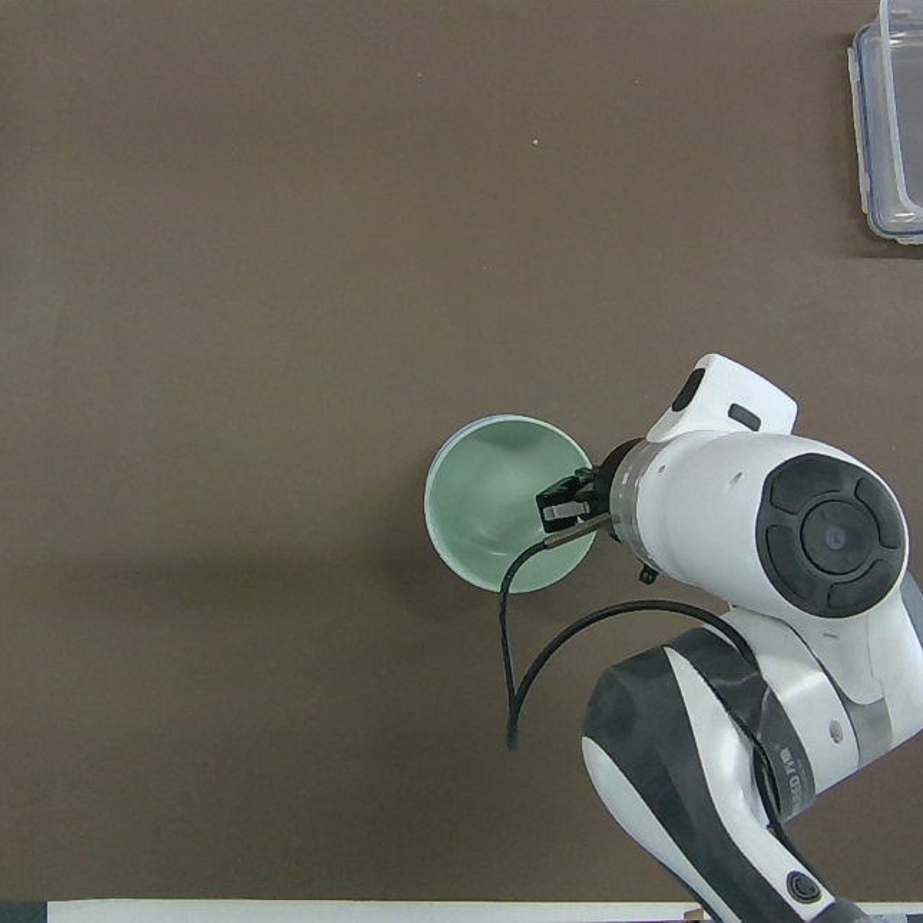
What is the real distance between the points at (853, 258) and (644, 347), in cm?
20.5
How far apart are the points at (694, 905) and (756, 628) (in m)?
0.456
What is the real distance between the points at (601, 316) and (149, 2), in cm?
50.1
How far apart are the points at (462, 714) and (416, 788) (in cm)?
7.1
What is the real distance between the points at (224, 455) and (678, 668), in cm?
50.3
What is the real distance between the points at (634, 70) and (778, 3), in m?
0.147
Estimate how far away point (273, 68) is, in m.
0.892
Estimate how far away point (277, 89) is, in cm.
89.1
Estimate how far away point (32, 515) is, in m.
0.844
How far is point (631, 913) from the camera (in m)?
0.811
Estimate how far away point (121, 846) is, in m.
0.815
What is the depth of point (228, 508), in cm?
84.9
